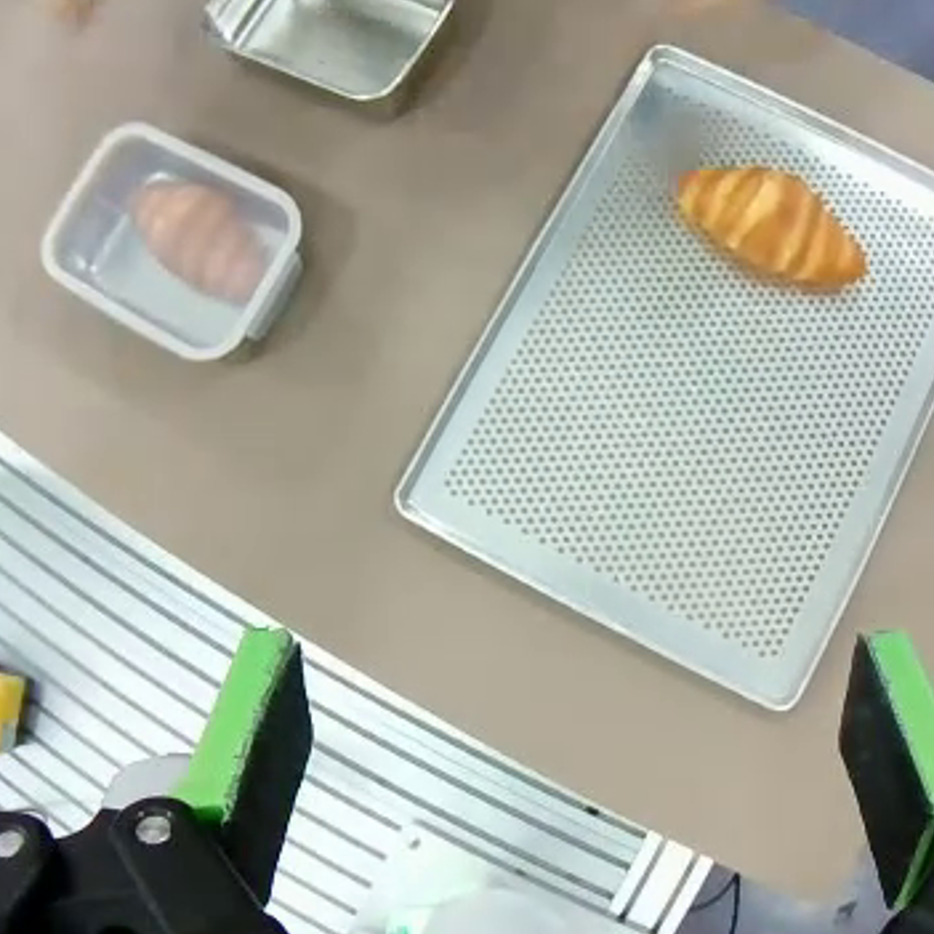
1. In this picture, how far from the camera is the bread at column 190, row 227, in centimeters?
~65.7 centimeters
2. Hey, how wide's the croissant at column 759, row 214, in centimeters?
~6.7 centimeters
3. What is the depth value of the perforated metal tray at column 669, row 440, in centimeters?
~66.1 centimeters
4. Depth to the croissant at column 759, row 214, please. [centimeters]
~64.4 centimeters
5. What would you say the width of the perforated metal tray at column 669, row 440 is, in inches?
~12.1 inches
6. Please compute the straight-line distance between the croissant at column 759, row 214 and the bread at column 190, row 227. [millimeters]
~406 millimeters
